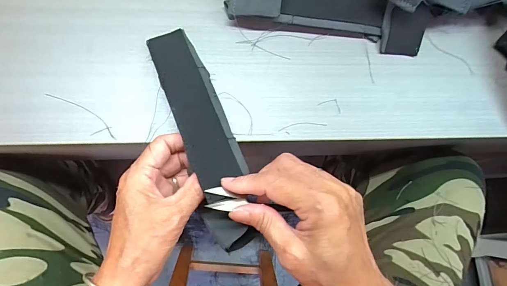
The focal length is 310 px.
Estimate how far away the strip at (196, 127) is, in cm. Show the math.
Edges: (172, 30), (239, 249)
Real size: about 20.8 cm
Size in pixels = sqrt((239 - 172)^2 + (249 - 30)^2) = 229 px
Distance from the camera = focal length * real size / size in pixels = 310 * 20.8 / 229 = 28.2 cm
